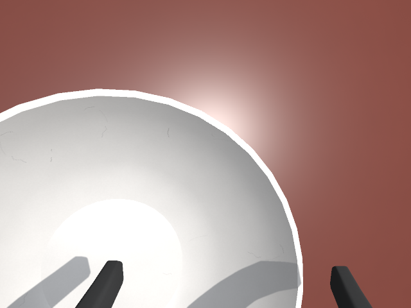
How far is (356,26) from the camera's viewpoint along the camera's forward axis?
25.7 centimetres

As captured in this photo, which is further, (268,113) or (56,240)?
(268,113)

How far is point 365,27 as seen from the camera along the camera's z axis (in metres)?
0.259

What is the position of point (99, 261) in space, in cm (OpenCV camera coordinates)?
(-5.8, 5.8, 20.4)

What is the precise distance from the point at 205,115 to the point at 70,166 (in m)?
0.076

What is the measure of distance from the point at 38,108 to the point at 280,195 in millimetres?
114

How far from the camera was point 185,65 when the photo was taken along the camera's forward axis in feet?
0.735

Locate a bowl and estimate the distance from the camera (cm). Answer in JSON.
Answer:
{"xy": [121, 204], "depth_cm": 20.8}

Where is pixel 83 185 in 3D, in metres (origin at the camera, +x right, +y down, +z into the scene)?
(-0.065, 0.017, 0.201)

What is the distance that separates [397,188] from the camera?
260 mm

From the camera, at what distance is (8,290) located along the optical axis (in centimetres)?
18.8

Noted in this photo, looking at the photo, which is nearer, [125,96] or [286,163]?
[125,96]

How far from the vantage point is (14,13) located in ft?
0.662

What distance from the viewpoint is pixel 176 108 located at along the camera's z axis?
16.7cm

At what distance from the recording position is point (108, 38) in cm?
21.3

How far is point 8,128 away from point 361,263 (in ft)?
0.754

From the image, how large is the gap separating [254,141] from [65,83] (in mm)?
116

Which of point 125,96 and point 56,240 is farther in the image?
point 56,240
